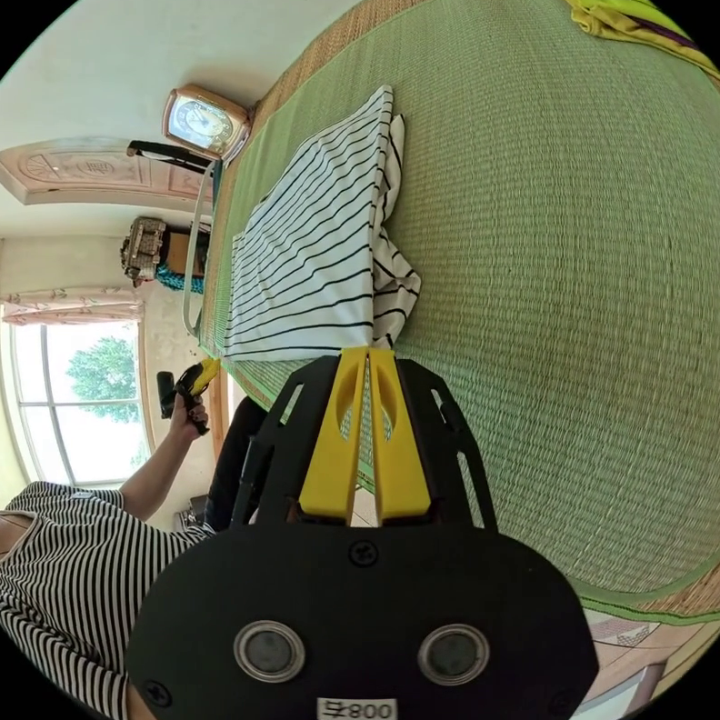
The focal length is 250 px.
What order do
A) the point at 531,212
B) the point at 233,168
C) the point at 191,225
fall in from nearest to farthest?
the point at 531,212
the point at 233,168
the point at 191,225

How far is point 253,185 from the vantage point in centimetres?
55.8

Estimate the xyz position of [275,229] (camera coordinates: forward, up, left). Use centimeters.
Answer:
(40.3, 23.1, 15.0)

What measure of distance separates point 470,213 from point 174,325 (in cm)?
327.9

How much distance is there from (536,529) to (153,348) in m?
3.399

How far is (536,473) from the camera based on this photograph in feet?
0.436

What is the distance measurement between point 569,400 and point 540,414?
0.021m

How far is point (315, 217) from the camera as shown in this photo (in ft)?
0.983

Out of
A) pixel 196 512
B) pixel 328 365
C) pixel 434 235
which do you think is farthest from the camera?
pixel 196 512

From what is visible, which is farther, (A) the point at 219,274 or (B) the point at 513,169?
(A) the point at 219,274

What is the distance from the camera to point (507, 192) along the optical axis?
0.463ft

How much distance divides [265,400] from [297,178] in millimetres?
385

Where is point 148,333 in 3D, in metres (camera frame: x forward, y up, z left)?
(2.311, 0.301, 2.425)

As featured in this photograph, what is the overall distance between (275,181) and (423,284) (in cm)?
46.3

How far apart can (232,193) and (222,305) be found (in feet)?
1.432

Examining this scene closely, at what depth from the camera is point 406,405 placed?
8.8 cm

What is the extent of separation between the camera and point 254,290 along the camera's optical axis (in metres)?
0.466

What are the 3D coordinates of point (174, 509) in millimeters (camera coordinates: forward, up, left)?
(2655, -2116, 2642)

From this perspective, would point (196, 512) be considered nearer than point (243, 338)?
No

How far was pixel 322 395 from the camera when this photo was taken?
0.295 feet

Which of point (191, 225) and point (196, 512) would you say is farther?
point (196, 512)

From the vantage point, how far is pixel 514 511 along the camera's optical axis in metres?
0.141

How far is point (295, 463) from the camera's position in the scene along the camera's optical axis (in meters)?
0.068
